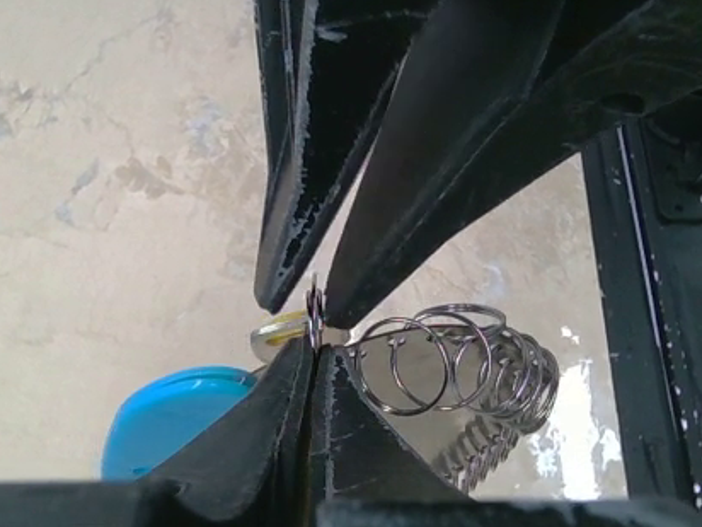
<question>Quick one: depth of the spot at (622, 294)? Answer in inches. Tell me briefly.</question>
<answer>The camera sees the spot at (622, 294) at a depth of 19.8 in.</answer>
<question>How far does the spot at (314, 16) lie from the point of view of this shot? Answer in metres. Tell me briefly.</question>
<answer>Seen from the camera, the spot at (314, 16) lies at a depth of 0.085 m.</answer>
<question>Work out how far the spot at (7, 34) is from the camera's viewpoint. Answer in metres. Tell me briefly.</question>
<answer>The spot at (7, 34) sits 0.716 m from the camera.</answer>
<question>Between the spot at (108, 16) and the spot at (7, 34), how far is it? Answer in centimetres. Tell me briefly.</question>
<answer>The distance separating the spot at (7, 34) and the spot at (108, 16) is roughly 11.2 cm.</answer>
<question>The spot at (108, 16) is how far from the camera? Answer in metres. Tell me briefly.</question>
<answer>The range from the camera to the spot at (108, 16) is 0.715 m.</answer>
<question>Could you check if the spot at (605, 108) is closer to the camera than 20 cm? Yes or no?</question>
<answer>yes</answer>
